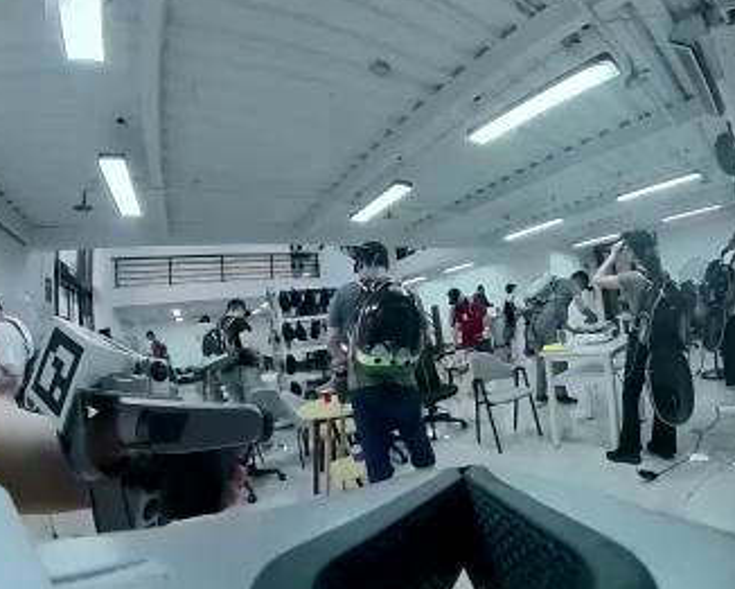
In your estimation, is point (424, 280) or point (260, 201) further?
point (424, 280)

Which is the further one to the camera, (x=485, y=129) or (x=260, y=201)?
(x=260, y=201)

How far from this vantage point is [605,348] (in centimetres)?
190.6

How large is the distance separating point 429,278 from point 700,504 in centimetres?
424.4

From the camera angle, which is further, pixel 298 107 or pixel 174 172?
pixel 174 172

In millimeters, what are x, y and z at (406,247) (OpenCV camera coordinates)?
(529, -661, 4710)

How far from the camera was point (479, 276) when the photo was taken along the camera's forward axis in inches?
184.02

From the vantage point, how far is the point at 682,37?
1164 millimetres

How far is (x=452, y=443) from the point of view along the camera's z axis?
289.1 centimetres

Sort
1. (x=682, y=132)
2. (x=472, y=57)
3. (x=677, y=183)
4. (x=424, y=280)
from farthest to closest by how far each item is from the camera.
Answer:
(x=424, y=280) > (x=677, y=183) > (x=682, y=132) > (x=472, y=57)

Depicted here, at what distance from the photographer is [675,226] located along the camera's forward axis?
3659 mm

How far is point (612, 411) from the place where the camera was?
1839mm

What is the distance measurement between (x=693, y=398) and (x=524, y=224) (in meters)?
3.47

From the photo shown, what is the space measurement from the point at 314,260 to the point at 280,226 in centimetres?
70.9

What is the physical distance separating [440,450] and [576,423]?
1294mm

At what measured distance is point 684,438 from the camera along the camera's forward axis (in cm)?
160.5

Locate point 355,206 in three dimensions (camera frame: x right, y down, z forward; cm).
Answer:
(-17.1, -105.1, 411.8)

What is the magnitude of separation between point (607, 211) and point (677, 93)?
2168 mm

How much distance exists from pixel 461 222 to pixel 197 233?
11.605 feet

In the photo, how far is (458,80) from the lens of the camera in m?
2.14

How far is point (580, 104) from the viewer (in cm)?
236.4

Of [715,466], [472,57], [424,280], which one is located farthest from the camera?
[424,280]

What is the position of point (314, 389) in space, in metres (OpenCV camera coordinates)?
(-0.701, 1.191, 4.373)
